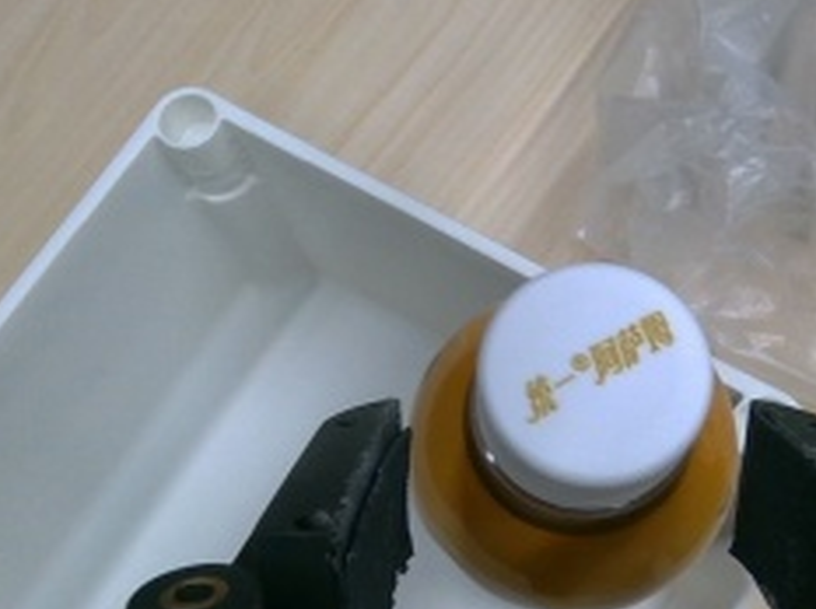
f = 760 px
Can I get the width of the white cap? Answer in centimeters. 2.4 centimeters
Depth check: which is nearer the camera, the white tray or the white cap? the white cap
